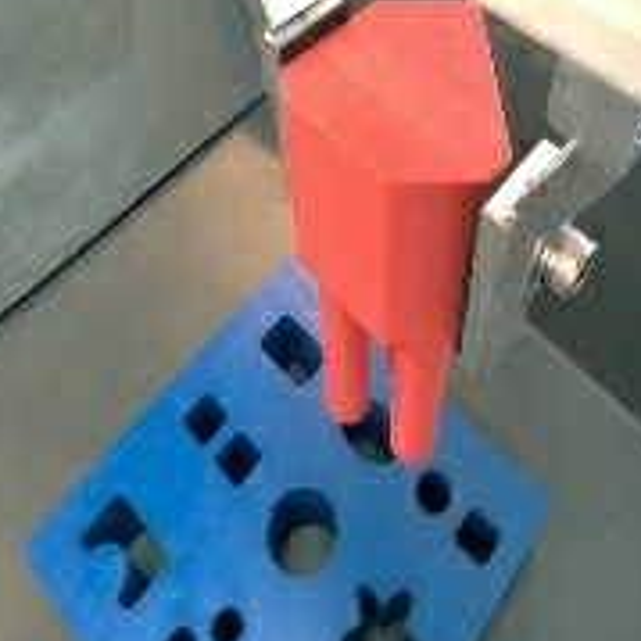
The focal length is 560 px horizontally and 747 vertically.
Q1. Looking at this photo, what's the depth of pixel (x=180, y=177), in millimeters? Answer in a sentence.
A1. Along the camera's viewing axis, pixel (x=180, y=177) is 546 millimeters out.

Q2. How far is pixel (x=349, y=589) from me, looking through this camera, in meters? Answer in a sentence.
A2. The range from the camera to pixel (x=349, y=589) is 0.315 meters.

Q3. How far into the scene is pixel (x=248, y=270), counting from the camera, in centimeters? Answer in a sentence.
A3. In camera coordinates, pixel (x=248, y=270) has a depth of 49.1 centimeters.

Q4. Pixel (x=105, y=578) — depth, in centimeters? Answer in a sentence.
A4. Pixel (x=105, y=578) has a depth from the camera of 32.8 centimeters.

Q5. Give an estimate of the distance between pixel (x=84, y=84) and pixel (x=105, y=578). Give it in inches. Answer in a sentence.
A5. The vector from pixel (x=84, y=84) to pixel (x=105, y=578) has a length of 12.4 inches.

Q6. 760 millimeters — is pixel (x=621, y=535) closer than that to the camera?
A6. Yes.

